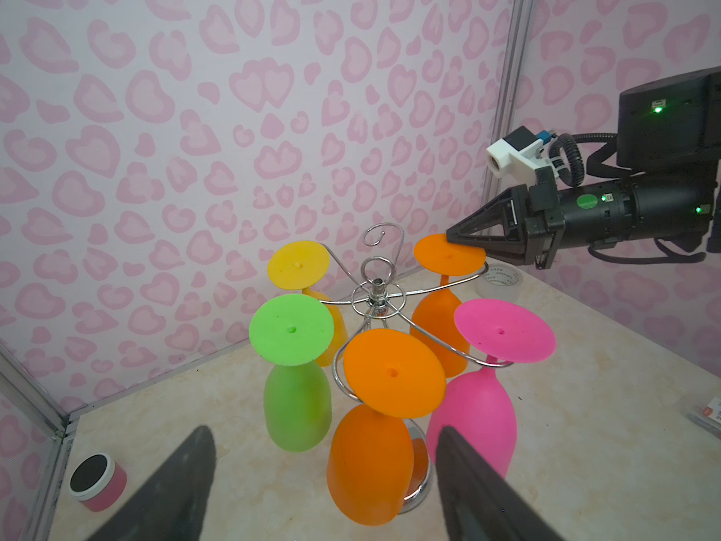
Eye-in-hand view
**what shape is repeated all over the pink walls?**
hearts

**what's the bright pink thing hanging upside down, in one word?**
goblet

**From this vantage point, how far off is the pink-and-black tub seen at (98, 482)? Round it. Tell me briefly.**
17 inches or so.

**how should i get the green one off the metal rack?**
hold it and slide it outward gently

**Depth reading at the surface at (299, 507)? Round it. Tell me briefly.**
I'd estimate 18 inches.

